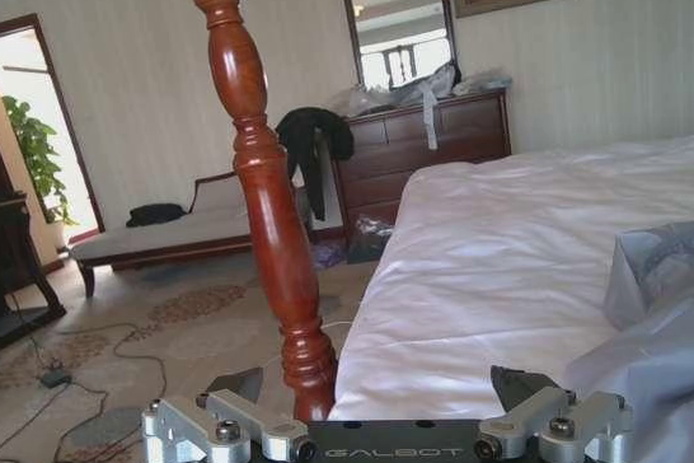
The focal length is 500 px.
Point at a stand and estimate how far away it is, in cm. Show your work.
Position in the image: (262, 167)
Opposite edges: (242, 188), (288, 176)
Apparent size = √((288 − 242)² + (188 − 176)²) = 48 px
Actual size ≈ 7.7 cm
Depth = focal length × actual size ÷ apparent size = 500 × 7.7 ÷ 48 = 80.2 cm
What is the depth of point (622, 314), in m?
0.474
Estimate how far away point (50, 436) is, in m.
1.753
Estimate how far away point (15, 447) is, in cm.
172.8
